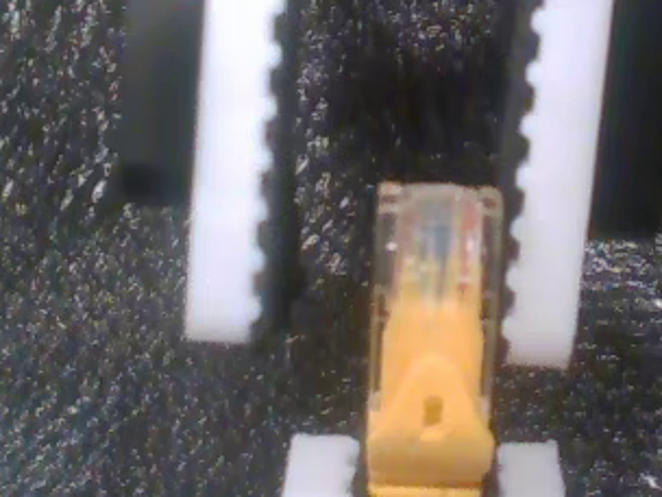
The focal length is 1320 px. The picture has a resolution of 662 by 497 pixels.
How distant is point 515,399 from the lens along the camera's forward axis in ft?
1.327

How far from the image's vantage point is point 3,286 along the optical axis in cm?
43.9

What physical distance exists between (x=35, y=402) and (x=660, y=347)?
0.647ft

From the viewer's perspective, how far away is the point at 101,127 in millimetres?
435

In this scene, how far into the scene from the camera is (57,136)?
438 mm

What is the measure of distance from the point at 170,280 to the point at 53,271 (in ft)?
0.128

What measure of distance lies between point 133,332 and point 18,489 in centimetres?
6.1

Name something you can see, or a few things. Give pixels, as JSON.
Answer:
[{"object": "clear plug", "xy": [436, 240]}]

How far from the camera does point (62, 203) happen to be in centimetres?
43.6

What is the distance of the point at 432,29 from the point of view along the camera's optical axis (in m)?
0.415

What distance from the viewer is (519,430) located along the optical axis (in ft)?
1.326

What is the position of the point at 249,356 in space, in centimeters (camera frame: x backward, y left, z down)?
(-42.2, 2.5, 3.4)

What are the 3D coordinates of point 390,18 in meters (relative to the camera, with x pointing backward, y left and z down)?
(-0.418, -0.019, -0.073)

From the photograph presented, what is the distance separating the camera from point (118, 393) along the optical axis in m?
0.430
